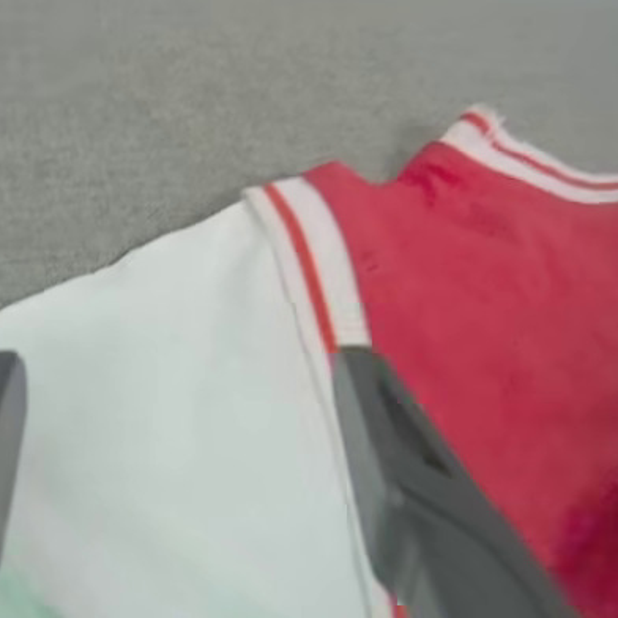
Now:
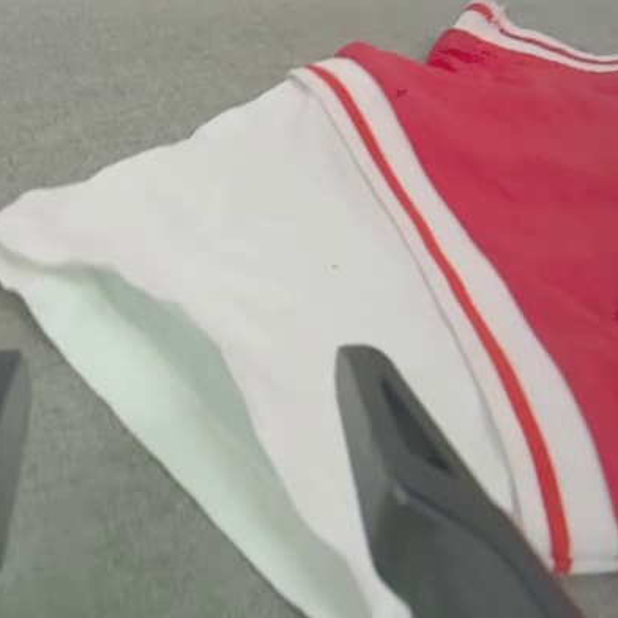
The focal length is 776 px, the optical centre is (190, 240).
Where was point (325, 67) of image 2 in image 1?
[284, 191]
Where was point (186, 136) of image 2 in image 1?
[112, 260]
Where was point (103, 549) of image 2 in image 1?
out of view
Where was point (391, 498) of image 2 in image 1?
on the gripper
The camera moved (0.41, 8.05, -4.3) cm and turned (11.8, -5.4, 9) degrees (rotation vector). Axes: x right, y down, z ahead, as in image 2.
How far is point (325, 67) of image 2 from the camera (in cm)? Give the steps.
Match in image 1: (284, 191)
Lens distortion: small
With the camera's turn undone = (284, 191) rotated by (-11.8, 5.4, -9) degrees = (364, 331)
Parallax in y = 331 − 67 = 264 px
Pixels from centre = 331 − 240 = 91 px
Depth = (focal length × move down − pixels from centre × move ahead) / parallax = (776 × 8.05 − 91 × (-4.3)) / 264 = (6246.8 − (-391.3)) / 264 = 6638.1 / 264 = 25.1 cm
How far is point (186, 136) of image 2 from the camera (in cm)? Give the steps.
Match in image 1: (112, 260)
Lens distortion: small
With the camera's turn undone = (112, 260) rotated by (-11.8, 5.4, -9) degrees = (201, 429)
Parallax in y = 429 − 136 = 293 px
Pixels from centre = 429 − 240 = 189 px
Depth = (focal length × move down − pixels from centre × move ahead) / parallax = (776 × 8.05 − 189 × (-4.3)) / 293 = (6246.8 − (-812.7)) / 293 = 7059.5 / 293 = 24.1 cm
